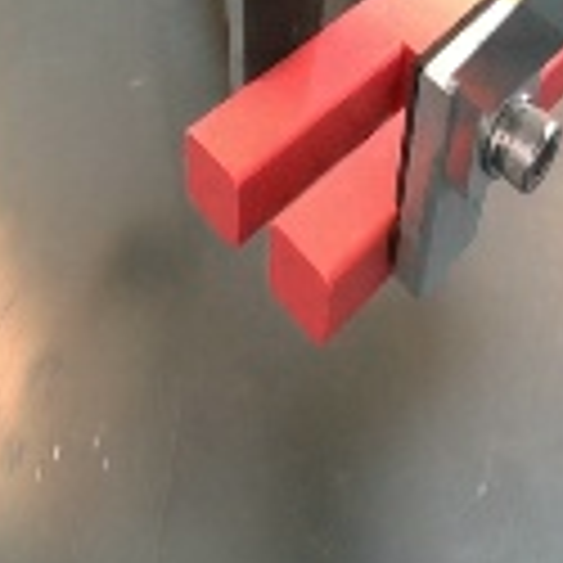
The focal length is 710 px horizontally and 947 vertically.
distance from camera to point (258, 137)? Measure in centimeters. approximately 14.0 centimeters
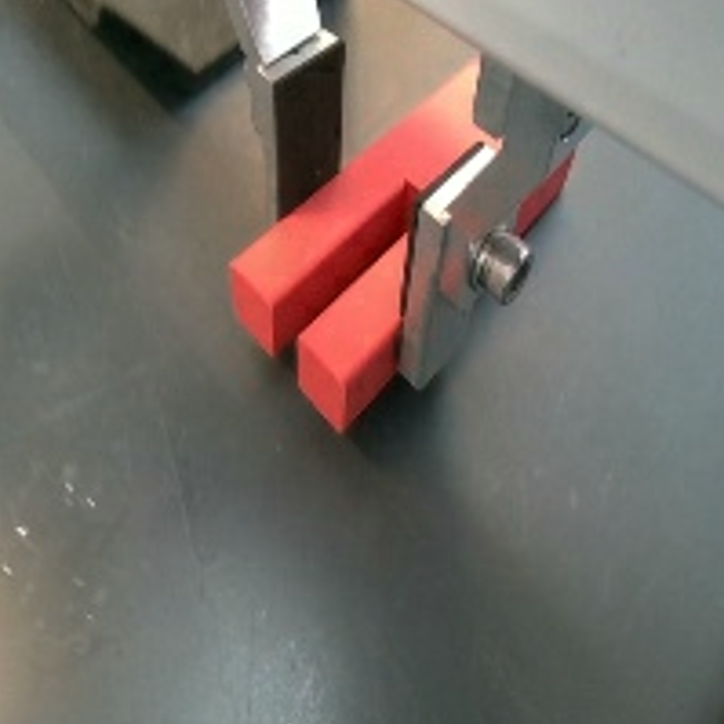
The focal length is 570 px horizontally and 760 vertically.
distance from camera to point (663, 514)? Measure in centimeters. approximately 13.9 centimeters
